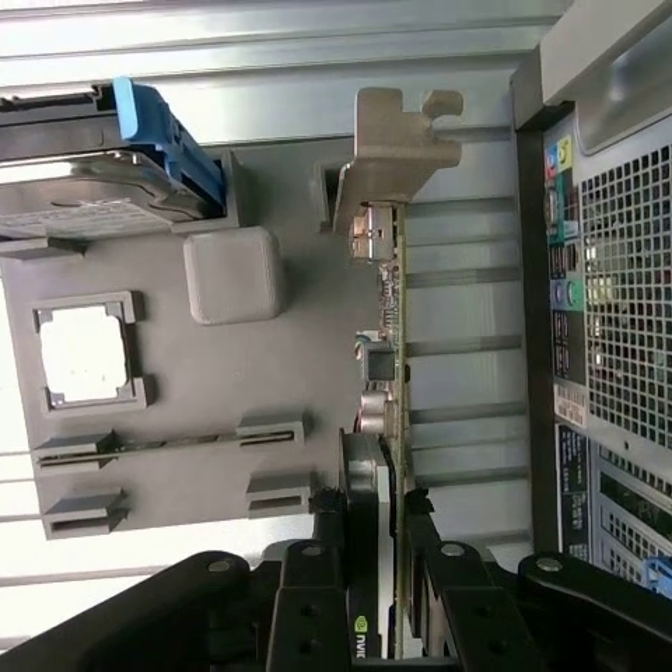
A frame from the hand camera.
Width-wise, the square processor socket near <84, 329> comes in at 5 centimetres.
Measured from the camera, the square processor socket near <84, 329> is 29 centimetres away.
